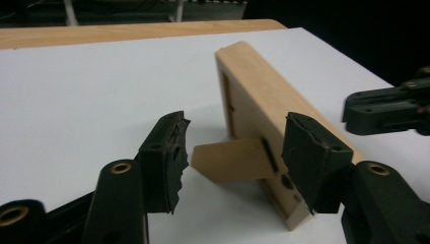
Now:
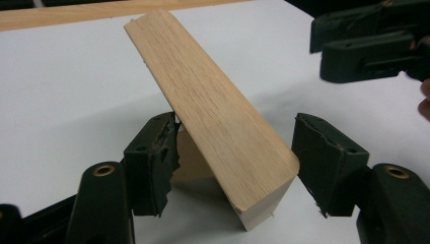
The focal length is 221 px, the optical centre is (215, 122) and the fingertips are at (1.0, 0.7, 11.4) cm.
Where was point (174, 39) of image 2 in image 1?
[260, 66]
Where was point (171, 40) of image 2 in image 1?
[257, 66]
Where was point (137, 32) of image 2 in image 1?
[227, 58]
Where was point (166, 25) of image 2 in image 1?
[251, 55]
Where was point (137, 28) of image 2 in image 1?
[227, 56]
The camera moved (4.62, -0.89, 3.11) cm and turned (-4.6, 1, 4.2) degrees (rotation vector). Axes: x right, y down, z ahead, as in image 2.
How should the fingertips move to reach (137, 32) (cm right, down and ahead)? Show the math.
Same point in image 1: (227, 58)
Lens distortion: small
With the camera's turn undone = (227, 58) rotated by (4.6, -1, -4.2) degrees = (218, 38)
Shift in x = 218 − 137 = 81 px
Pixels from centre = 218 − 215 = 3 px
Depth = (focal length × move right − pixels from centre × move ahead) ÷ shift = (221 × 4.62 − 3 × 3.11) ÷ 81 = (1021.02 − 9.33) ÷ 81 = 1011.69 ÷ 81 = 12.5 cm
Right of the camera = (x − centre x) × depth ÷ focal length = (137 − 215) × 12.5 ÷ 221 = -4.4 cm
Down from the camera = (y − centre y) × depth ÷ focal length = (32 − 122) × 12.5 ÷ 221 = -5.1 cm
From the fingertips = (right, down, depth) − fingertips = (-4.4, -5.1, 12.5) − (1.0, 0.7, 11.4) = (-5.4, -5.8, 1.1) cm
Is that point where the fingertips would close? no
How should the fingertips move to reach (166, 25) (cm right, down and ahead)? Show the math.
Same point in image 1: (251, 55)
Lens distortion: small
With the camera's turn undone = (251, 55) rotated by (4.6, -1, -4.2) degrees = (242, 33)
Shift in x = 242 − 166 = 76 px
Pixels from centre = 242 − 215 = 27 px
Depth = (focal length × move right − pixels from centre × move ahead) ÷ shift = (221 × 4.62 − 27 × 3.11) ÷ 76 = (1021.02 − 83.97) ÷ 76 = 937.05 ÷ 76 = 12.3 cm
Right of the camera = (x − centre x) × depth ÷ focal length = (166 − 215) × 12.3 ÷ 221 = -2.7 cm
Down from the camera = (y − centre y) × depth ÷ focal length = (25 − 122) × 12.3 ÷ 221 = -5.4 cm
From the fingertips = (right, down, depth) − fingertips = (-2.7, -5.4, 12.3) − (1.0, 0.7, 11.4) = (-3.7, -6.1, 0.9) cm
Is that point where the fingertips would close? no
